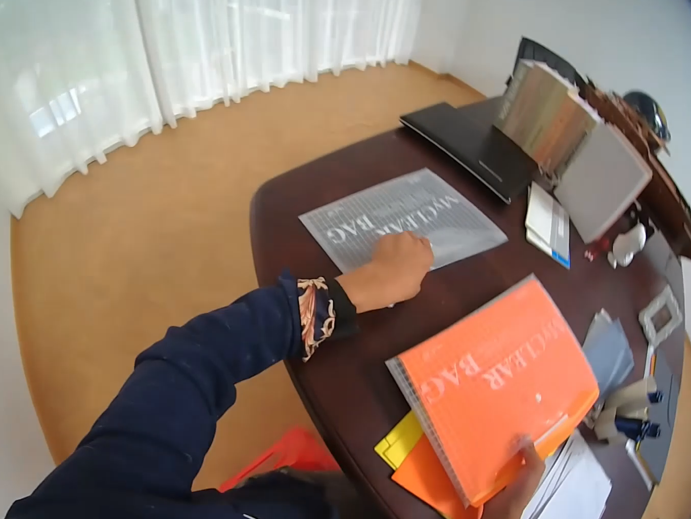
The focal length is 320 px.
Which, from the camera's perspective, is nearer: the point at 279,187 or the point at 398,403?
the point at 398,403

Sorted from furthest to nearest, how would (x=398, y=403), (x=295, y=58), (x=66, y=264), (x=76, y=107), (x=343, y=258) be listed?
(x=295, y=58) → (x=76, y=107) → (x=66, y=264) → (x=343, y=258) → (x=398, y=403)

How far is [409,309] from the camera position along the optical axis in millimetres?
462

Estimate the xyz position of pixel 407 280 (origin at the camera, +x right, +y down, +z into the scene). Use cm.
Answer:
(8.2, 2.7, 41.1)

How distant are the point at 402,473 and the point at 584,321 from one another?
500mm

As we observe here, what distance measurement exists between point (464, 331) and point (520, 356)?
100 mm

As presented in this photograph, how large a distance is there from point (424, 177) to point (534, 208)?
0.294 meters

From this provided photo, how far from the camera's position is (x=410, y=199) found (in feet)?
1.937

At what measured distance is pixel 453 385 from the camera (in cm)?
36.1

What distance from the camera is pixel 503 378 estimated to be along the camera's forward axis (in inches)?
14.31

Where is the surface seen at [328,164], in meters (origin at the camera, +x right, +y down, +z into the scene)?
(-0.032, -0.196, 0.634)

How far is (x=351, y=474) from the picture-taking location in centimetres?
33.7

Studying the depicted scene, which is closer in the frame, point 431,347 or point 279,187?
point 431,347

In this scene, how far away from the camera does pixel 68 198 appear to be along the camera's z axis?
1391 millimetres

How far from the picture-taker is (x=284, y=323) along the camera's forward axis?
0.324 meters

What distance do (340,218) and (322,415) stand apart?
31.7cm

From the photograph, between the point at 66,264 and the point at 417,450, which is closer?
the point at 417,450

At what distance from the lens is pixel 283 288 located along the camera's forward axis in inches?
13.55

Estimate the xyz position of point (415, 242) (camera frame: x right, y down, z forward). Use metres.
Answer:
(0.096, -0.023, 0.426)

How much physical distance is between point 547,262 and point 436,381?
1.363ft

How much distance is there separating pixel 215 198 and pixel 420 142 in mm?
1292

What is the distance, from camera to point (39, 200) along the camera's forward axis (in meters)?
1.293

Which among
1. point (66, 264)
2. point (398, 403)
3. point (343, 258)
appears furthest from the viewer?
point (66, 264)
